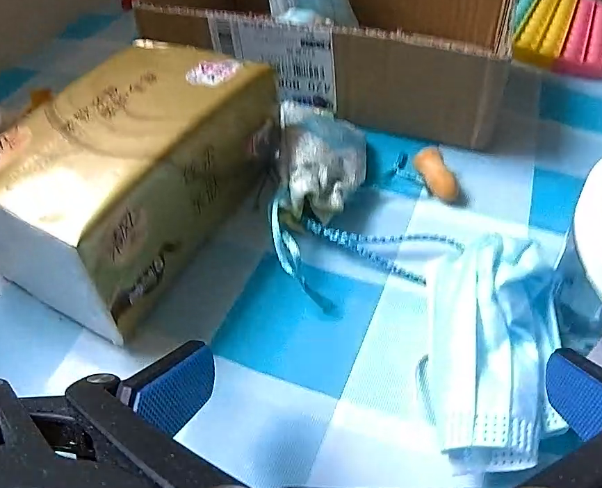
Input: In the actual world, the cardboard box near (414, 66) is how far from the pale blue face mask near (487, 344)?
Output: 15.8 centimetres
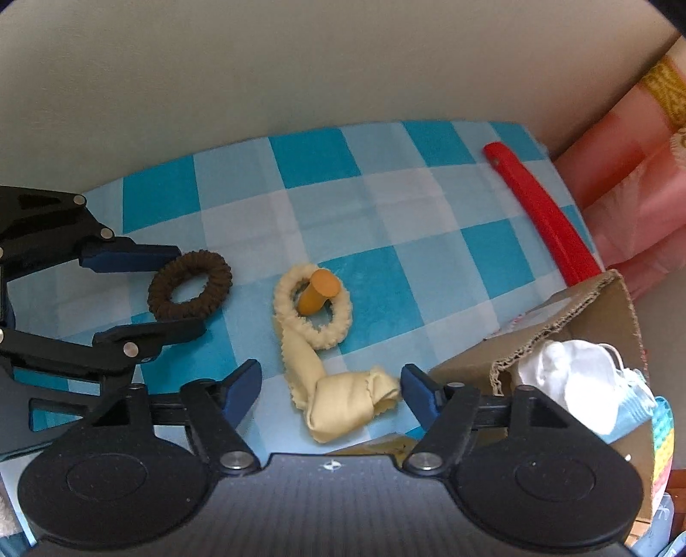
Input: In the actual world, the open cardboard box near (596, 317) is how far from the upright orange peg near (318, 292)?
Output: 19.4 centimetres
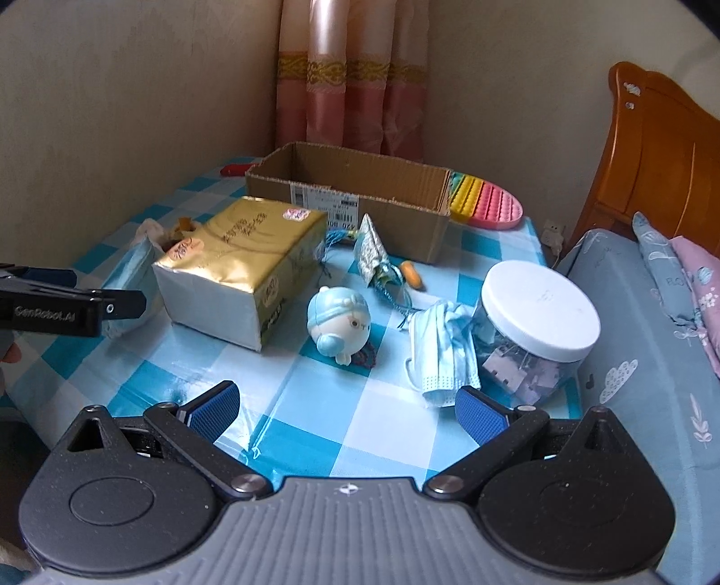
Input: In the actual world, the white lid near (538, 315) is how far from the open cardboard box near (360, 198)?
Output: 20.6 centimetres
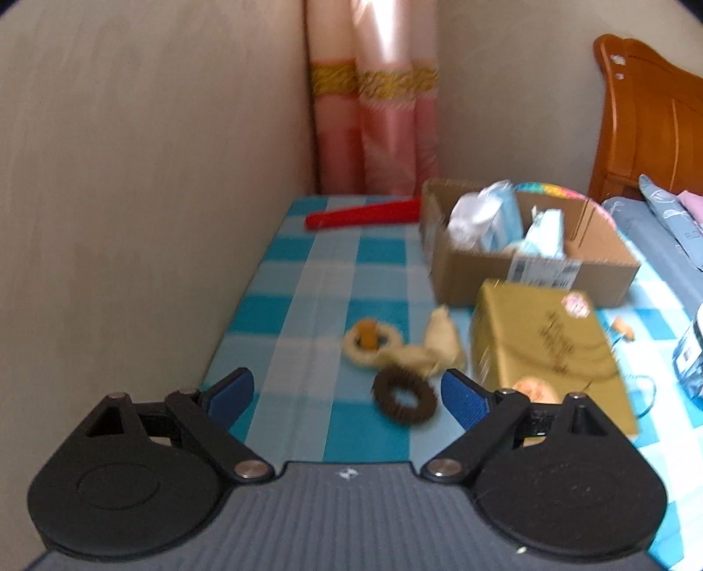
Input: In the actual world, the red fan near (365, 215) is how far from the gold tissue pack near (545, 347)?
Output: 29.9 centimetres
